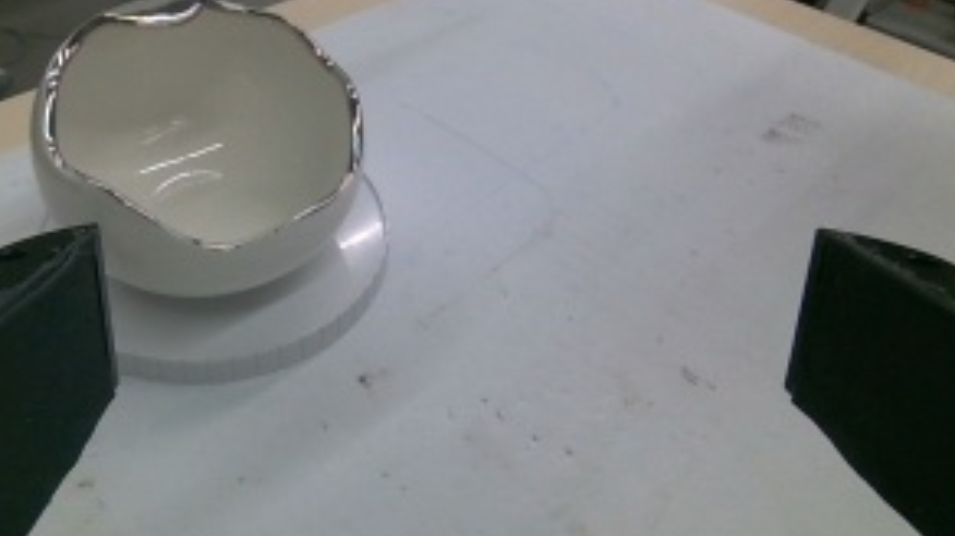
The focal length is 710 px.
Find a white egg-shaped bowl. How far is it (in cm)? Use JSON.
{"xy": [197, 135], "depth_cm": 33.9}
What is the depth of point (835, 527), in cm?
26.9
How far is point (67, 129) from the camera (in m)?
0.276
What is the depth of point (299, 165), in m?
0.330
